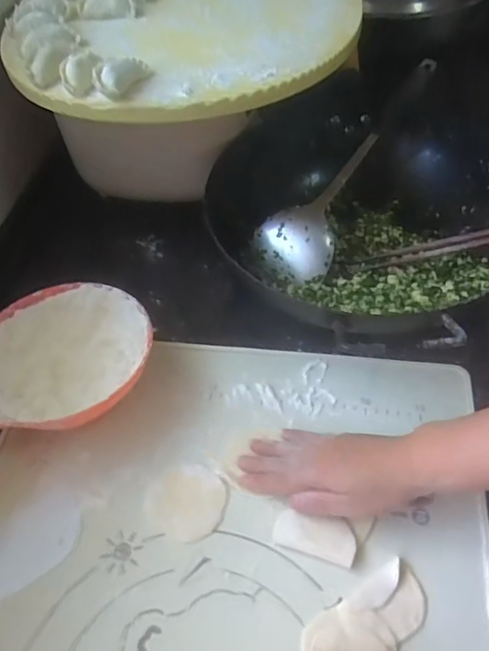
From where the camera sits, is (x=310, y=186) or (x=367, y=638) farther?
(x=310, y=186)

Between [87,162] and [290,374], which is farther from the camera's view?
[87,162]

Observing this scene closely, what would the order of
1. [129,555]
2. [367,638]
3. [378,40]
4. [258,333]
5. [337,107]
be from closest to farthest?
[367,638] → [129,555] → [258,333] → [337,107] → [378,40]

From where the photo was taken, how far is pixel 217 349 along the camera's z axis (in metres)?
0.558

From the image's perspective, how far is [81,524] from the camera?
1.508ft

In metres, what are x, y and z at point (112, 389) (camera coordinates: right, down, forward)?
(-0.119, 0.058, 0.484)

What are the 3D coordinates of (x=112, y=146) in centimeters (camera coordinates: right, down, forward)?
(-16.3, -22.1, 65.3)

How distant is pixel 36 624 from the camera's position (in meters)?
0.420

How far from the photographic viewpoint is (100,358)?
1.743ft

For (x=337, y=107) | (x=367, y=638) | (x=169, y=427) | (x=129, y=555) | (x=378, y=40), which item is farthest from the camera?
(x=378, y=40)

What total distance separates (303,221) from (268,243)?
4.4cm

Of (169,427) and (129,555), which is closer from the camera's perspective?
(129,555)

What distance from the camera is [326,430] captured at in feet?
1.626

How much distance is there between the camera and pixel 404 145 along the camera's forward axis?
2.033 feet

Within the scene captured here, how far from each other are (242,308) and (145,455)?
0.191 m

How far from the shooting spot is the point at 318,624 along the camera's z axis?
1.301 feet

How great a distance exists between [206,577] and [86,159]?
50.4cm

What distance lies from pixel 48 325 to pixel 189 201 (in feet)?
0.806

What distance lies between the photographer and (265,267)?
574mm

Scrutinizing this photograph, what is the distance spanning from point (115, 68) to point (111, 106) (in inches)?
1.32

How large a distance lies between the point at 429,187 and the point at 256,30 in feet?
0.874

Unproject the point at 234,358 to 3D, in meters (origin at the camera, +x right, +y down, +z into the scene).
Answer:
(-0.011, 0.033, 0.548)

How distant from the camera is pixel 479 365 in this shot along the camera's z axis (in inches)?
20.62
